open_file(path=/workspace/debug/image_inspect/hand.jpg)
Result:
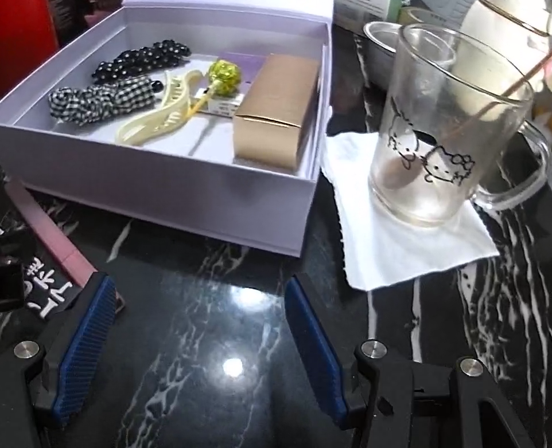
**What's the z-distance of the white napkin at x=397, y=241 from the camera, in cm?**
21.4

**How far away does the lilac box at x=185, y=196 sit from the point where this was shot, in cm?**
18.1

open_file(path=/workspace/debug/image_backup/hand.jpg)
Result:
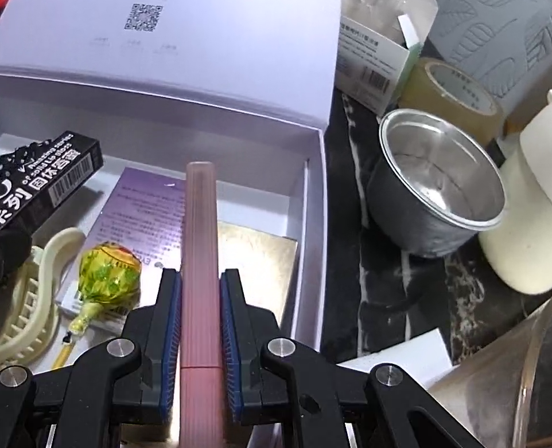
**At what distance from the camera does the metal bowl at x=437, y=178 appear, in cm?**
23.8

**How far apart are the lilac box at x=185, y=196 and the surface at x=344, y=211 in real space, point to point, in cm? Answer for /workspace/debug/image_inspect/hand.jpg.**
9.7

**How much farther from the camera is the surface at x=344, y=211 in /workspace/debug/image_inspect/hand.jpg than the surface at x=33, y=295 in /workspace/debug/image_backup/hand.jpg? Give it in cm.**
9.1

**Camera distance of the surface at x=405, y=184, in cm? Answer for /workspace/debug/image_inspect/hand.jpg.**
20.1

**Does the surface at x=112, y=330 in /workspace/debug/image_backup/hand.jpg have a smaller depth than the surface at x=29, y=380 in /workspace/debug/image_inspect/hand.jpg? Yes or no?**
no

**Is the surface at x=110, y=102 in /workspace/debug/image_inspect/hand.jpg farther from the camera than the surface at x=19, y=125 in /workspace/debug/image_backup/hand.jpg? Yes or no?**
yes

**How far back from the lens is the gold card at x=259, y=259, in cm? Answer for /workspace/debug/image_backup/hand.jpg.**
14.3

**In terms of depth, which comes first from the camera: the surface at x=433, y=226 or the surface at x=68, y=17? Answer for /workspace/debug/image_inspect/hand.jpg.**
surface at x=433, y=226

